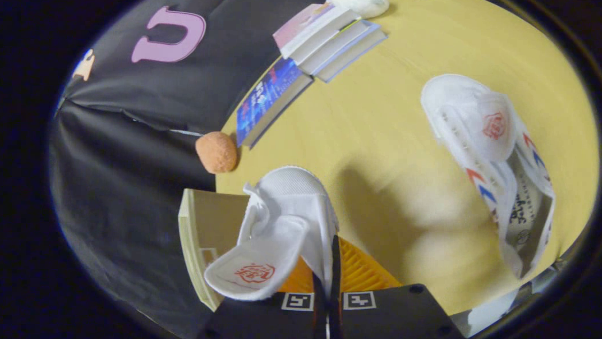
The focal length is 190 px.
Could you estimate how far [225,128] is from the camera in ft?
2.358

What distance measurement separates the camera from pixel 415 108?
8.10 inches

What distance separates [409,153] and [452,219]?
0.110 metres

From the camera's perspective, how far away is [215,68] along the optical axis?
0.618 meters

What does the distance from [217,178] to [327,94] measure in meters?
0.536

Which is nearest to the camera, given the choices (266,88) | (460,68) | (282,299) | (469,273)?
(282,299)

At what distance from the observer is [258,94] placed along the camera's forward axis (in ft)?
1.509

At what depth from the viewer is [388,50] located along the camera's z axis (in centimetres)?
23.8

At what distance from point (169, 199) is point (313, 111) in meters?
0.733

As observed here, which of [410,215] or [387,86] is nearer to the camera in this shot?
[410,215]

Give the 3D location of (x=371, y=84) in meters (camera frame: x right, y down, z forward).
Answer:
(0.108, -0.159, 0.259)

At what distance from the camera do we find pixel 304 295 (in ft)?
0.219

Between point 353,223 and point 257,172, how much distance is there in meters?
0.283

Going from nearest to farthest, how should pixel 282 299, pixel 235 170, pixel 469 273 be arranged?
pixel 282 299 < pixel 469 273 < pixel 235 170

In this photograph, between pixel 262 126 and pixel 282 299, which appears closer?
pixel 282 299

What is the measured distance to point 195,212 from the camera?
261 mm

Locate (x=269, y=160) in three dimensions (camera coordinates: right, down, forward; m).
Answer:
(-0.071, -0.023, 0.420)

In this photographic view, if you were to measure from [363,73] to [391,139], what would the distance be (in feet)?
0.495

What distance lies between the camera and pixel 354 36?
0.246 meters

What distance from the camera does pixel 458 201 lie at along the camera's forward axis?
153 mm

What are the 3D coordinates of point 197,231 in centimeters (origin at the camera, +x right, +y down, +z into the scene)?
(-16.3, 10.6, 24.6)

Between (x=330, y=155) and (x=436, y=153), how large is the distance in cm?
16.3

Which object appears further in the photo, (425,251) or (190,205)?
(190,205)
